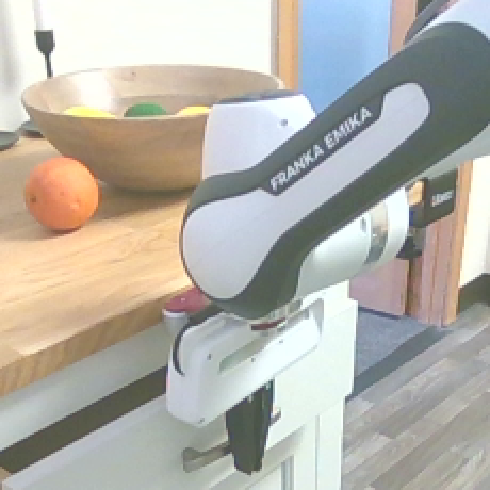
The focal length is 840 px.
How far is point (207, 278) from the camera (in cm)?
55.3
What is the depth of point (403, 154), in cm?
45.2
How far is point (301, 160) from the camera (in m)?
0.49
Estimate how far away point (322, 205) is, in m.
0.49
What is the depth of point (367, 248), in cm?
58.7
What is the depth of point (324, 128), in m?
0.48
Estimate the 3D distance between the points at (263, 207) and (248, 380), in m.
0.24
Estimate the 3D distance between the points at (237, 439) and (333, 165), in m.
0.36
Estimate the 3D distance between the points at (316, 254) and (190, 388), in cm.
18.7
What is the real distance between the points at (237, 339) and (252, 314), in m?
0.14
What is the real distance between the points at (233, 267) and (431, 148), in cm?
15.1
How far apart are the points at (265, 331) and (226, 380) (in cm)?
5.3
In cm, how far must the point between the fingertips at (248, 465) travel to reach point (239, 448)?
2.9
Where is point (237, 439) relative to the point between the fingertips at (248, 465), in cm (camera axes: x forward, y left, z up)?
-2.7, 1.0, 2.7
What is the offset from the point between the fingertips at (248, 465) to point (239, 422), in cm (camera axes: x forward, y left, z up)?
-4.3, 0.8, 4.4
